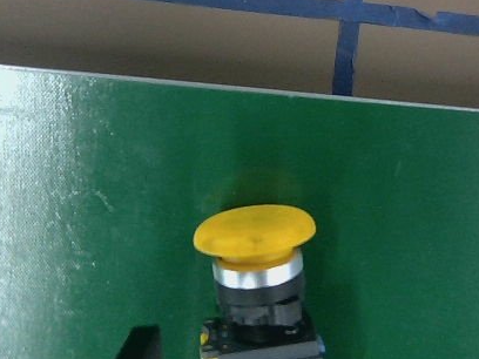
Q: Which way, and how far, should the hand shift sideways to be centered on the yellow-capped button at (256, 237)? A rough figure will do.
A: Left by 0.02 meters.
Q: To aim at the yellow-capped button at (256, 237), must I shift up or down in what my camera sees?
A: Up.
Q: Camera-to-yellow-capped button at (256, 237) range? A rough figure will do.
A: 0.17 meters.
